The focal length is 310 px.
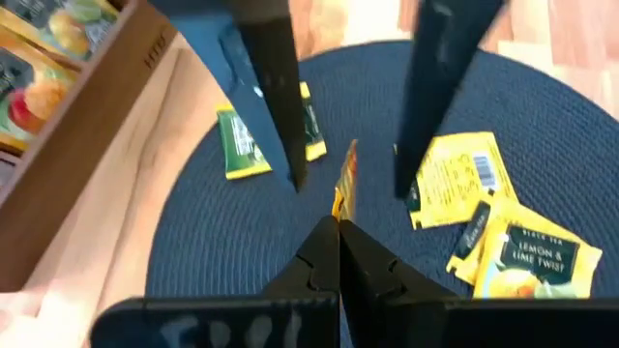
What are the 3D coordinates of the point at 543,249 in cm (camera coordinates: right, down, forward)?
(15.0, 4.7, 20.1)

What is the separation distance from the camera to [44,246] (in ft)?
0.732

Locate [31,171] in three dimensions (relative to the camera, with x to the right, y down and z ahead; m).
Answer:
(-0.181, -0.003, 0.200)

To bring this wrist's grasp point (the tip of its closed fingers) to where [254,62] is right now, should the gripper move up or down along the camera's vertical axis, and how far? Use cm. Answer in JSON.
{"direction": "up", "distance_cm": 4.7}

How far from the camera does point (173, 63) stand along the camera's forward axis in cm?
27.3

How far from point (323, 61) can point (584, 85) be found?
0.210 m

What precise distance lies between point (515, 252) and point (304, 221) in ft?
0.461

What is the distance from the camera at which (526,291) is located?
7.69 inches

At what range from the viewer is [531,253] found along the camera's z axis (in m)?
0.200

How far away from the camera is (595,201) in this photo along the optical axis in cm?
21.8

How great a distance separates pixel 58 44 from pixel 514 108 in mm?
347

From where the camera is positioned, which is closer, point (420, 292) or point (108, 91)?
point (420, 292)

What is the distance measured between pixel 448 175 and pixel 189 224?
190 millimetres

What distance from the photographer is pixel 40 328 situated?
0.209m

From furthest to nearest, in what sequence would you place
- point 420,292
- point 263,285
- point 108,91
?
point 108,91 → point 263,285 → point 420,292

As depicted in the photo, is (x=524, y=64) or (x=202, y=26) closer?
(x=202, y=26)

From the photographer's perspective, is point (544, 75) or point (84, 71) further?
point (544, 75)

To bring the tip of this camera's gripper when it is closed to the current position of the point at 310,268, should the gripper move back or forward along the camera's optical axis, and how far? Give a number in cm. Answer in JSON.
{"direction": "back", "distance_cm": 4.1}

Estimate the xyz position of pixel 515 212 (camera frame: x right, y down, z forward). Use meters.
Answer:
(0.139, 0.024, 0.212)

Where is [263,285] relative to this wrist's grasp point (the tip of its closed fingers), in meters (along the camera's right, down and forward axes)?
(-0.043, 0.054, 0.100)

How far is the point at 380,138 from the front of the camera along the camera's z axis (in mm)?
239

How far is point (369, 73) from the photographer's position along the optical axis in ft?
0.841

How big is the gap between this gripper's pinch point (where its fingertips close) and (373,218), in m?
0.116

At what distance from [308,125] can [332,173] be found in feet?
0.140

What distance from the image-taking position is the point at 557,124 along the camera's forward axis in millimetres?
237

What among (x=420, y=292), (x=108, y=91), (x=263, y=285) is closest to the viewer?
(x=420, y=292)

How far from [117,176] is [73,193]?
0.104 ft
